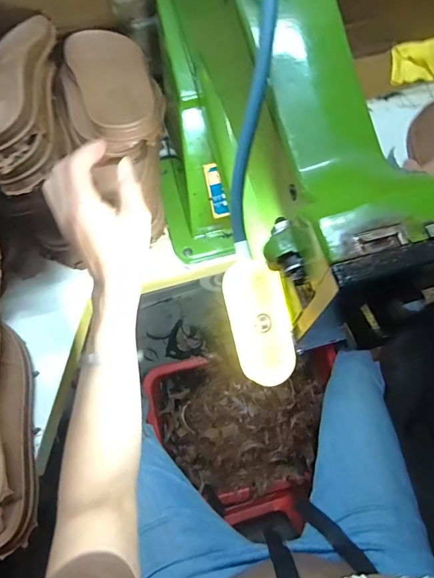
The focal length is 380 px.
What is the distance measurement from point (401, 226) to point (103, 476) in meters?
0.338

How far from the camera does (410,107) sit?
0.667 metres

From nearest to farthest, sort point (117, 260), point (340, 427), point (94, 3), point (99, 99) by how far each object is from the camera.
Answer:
1. point (117, 260)
2. point (99, 99)
3. point (94, 3)
4. point (340, 427)

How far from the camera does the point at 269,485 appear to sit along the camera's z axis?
3.161ft

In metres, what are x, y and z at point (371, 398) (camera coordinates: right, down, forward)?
(0.267, 0.189, 0.650)

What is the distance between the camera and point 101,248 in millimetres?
324

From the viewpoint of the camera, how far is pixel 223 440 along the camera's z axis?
977 millimetres

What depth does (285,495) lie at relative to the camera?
0.968 meters

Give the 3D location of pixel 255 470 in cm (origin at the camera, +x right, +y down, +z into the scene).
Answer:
(10.0, 46.6, 96.9)

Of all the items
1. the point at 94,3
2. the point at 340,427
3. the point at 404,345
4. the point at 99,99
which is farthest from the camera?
the point at 404,345

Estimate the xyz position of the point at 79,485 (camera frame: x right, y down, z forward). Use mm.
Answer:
(-124, 178, 344)

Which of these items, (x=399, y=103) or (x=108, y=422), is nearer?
(x=108, y=422)

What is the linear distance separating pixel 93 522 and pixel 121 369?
0.418 ft

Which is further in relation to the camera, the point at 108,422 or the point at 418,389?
the point at 418,389

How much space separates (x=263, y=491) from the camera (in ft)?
3.149

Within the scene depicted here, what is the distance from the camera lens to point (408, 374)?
4.078 feet

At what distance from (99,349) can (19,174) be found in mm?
196

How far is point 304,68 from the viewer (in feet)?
0.703

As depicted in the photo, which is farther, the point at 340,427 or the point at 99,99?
the point at 340,427

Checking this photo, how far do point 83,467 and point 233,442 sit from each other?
68.9cm

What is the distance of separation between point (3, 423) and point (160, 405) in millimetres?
647

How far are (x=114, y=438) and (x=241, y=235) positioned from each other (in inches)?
9.95

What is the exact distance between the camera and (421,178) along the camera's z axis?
0.191 metres
